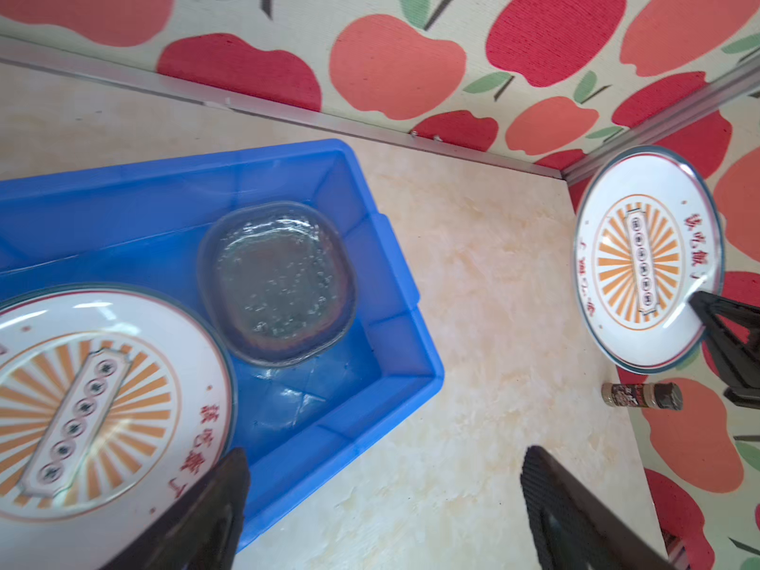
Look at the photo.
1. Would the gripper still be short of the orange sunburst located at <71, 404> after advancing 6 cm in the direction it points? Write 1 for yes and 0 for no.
1
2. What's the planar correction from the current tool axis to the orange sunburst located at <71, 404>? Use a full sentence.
In gripper coordinates, pointing the fingers straight at the orange sunburst located at <71, 404> calls for a shift of 21.9 cm left and 8.6 cm down.
